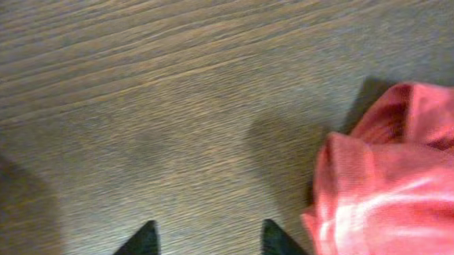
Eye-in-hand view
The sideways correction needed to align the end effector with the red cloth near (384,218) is 8.1 centimeters to the right.
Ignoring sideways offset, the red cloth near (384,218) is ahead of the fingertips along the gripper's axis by 2.1 centimeters.
